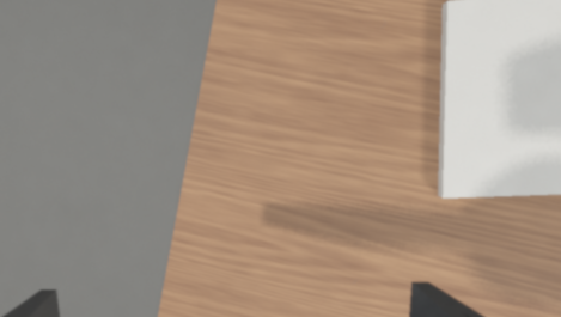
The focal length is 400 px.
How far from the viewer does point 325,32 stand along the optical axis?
0.207m

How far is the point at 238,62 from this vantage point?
209 millimetres

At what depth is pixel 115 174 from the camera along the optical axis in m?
0.216

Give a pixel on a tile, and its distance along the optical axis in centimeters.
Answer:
[559,89], 20.2 centimeters

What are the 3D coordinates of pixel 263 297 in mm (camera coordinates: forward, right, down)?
(221, -11, 78)

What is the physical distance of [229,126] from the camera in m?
0.212

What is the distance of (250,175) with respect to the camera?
0.214 meters

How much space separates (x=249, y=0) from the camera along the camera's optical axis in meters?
0.206

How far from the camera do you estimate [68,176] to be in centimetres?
21.6

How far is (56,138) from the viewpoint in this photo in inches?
8.43

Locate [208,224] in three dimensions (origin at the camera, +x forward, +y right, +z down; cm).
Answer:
(21.8, -4.1, 3.7)
